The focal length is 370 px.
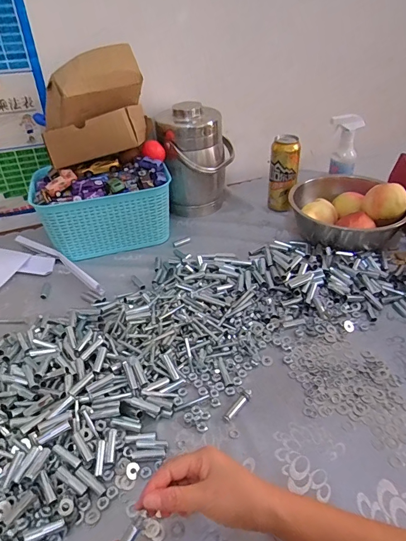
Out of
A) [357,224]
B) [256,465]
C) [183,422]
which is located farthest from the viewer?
[357,224]

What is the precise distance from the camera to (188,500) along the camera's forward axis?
33.5 cm

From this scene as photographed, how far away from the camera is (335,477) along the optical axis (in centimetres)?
42.3

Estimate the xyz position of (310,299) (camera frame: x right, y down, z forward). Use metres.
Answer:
(0.183, 0.049, 0.629)

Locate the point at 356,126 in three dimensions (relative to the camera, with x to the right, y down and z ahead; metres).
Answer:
(0.358, -0.337, 0.878)

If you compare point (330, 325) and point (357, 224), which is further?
point (357, 224)

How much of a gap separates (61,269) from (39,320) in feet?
0.474

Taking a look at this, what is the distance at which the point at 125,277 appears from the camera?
0.730 metres

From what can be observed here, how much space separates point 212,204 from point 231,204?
0.069 m

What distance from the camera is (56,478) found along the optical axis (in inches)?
16.41

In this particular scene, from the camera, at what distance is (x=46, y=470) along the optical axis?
0.424 meters

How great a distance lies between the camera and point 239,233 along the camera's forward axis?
0.843m

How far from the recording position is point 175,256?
0.767 metres

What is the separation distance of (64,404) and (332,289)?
1.481ft

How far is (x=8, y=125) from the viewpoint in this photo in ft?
2.609

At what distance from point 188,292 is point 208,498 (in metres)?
0.349

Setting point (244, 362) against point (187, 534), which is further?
point (244, 362)

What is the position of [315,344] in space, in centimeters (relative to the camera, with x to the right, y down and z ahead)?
(17.7, 11.6, 58.0)

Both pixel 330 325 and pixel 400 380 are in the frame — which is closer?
pixel 400 380

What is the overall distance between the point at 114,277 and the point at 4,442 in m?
0.354

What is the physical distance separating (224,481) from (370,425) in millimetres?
233

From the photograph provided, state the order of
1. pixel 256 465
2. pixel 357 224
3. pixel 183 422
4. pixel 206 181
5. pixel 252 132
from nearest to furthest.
pixel 256 465 < pixel 183 422 < pixel 357 224 < pixel 206 181 < pixel 252 132

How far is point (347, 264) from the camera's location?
67.3 cm
